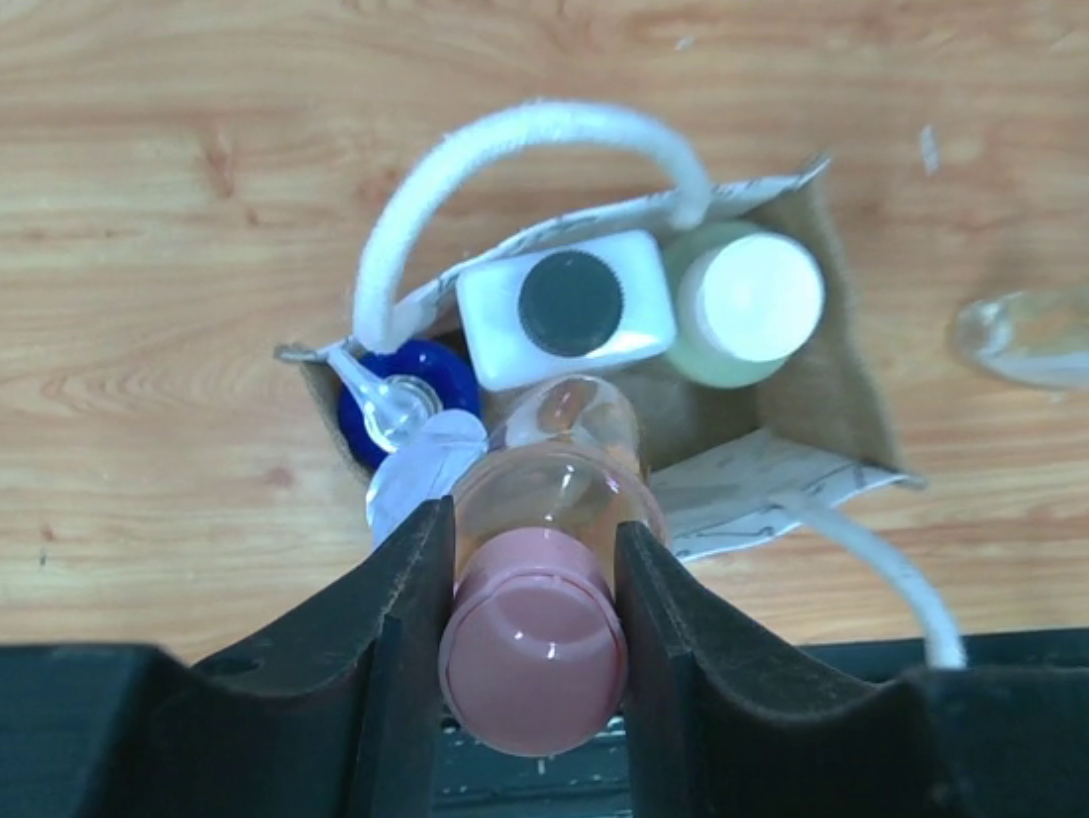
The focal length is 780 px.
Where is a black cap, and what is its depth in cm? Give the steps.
Position in the image: (573, 296)
Edges: (519, 304), (622, 304)
Apparent size = 622 - 519 = 103 px
Physical size ~ 3.5 cm
Depth = focal length * physical size / apparent size = 780 * 3.5 / 103 = 26.5 cm
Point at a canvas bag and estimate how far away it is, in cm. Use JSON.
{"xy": [757, 460], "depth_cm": 39.0}
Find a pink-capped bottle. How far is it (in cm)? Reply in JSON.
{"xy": [533, 658], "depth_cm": 11.6}
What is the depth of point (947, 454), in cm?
46.6
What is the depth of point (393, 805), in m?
0.09
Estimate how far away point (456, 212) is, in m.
0.43
